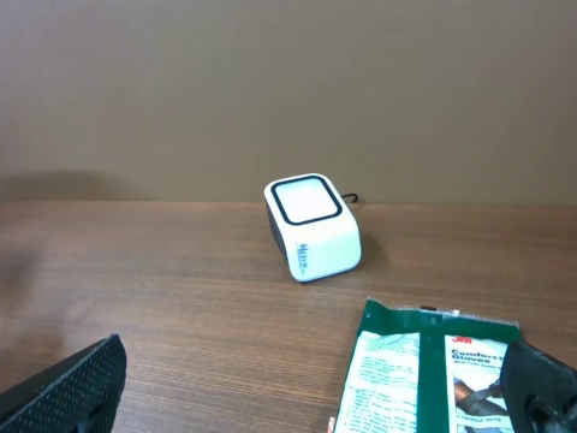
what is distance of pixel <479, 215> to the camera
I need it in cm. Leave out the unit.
54.3

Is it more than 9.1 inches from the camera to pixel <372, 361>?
yes

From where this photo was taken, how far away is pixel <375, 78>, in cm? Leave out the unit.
54.2

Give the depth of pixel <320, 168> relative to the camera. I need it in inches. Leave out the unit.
24.8

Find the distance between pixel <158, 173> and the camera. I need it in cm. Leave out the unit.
72.5

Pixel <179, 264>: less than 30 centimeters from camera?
no

